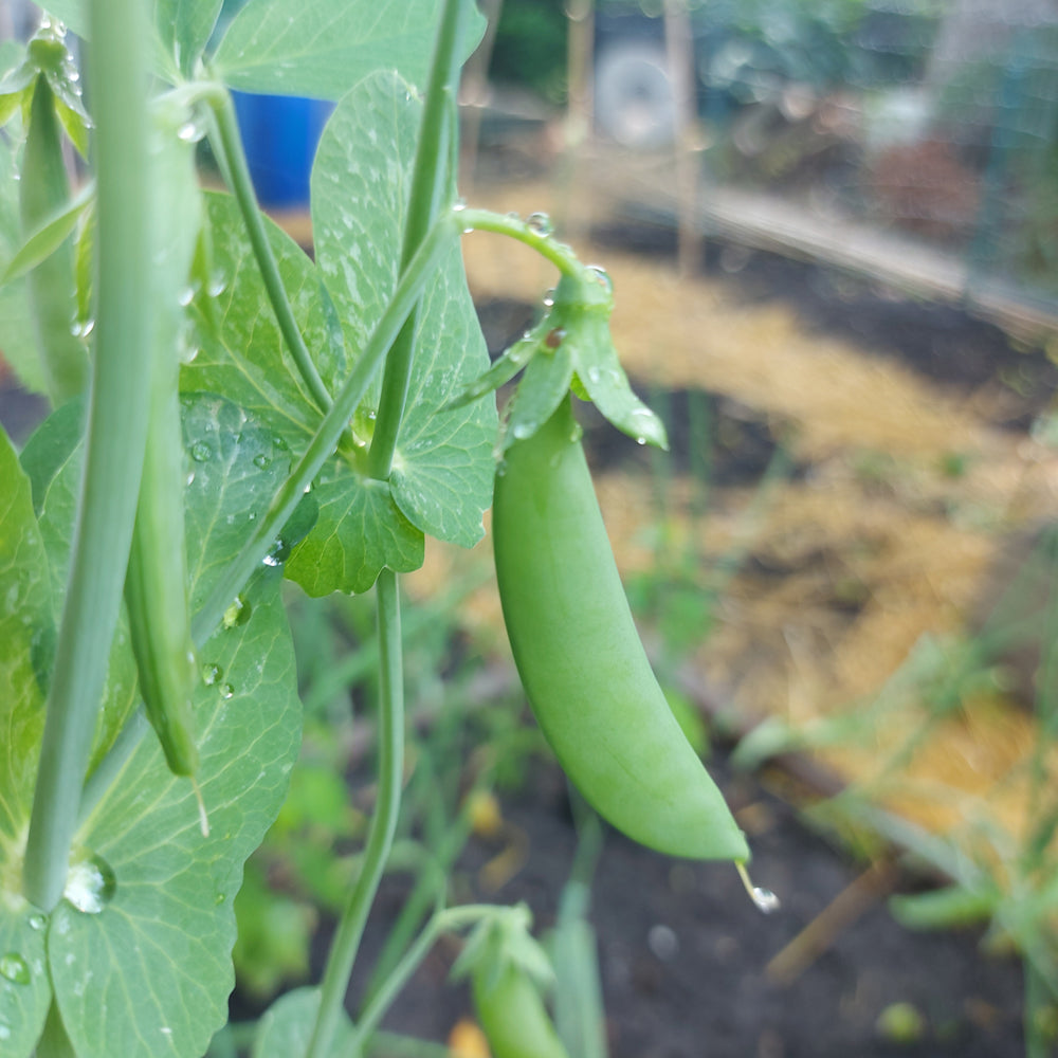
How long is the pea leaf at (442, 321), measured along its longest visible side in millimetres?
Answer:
76
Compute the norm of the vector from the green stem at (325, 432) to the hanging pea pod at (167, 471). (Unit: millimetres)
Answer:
33
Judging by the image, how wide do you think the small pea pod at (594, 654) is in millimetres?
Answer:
18
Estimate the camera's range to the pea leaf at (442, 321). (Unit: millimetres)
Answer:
261
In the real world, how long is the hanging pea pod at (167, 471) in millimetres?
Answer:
78
